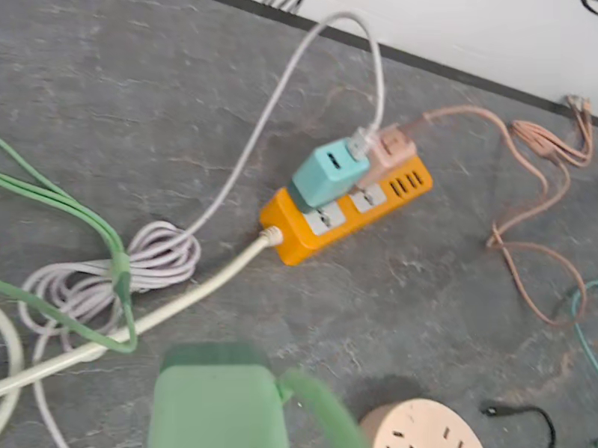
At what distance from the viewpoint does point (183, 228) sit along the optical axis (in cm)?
35.3

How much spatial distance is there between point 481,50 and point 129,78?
1.412 ft

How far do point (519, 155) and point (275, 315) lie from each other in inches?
14.55

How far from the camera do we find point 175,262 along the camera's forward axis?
323mm

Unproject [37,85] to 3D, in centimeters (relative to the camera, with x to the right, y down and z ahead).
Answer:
(-19.2, -9.4, 34.1)

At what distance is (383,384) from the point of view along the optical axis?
1.265ft

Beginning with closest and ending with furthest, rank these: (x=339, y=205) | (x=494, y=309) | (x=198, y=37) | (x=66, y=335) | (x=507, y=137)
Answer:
1. (x=66, y=335)
2. (x=339, y=205)
3. (x=198, y=37)
4. (x=494, y=309)
5. (x=507, y=137)

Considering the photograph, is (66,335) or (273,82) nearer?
(66,335)

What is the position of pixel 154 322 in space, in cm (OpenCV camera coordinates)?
(-8.8, 5.6, 29.0)

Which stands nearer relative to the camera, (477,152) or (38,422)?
(38,422)

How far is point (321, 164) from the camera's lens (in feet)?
1.115

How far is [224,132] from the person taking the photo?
16.06 inches

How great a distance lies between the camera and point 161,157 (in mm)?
368

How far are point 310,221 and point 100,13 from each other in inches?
9.26

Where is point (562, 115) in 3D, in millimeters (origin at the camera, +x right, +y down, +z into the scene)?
(321, -126, 697)

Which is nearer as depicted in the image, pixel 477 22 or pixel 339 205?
pixel 339 205

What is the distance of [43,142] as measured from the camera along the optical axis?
32.5 cm

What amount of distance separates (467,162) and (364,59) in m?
0.144

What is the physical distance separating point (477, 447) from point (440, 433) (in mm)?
32

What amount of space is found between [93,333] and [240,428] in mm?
209

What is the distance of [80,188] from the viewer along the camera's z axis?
0.326 metres

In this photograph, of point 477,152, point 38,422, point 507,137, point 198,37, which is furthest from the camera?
point 507,137

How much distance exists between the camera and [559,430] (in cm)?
45.6
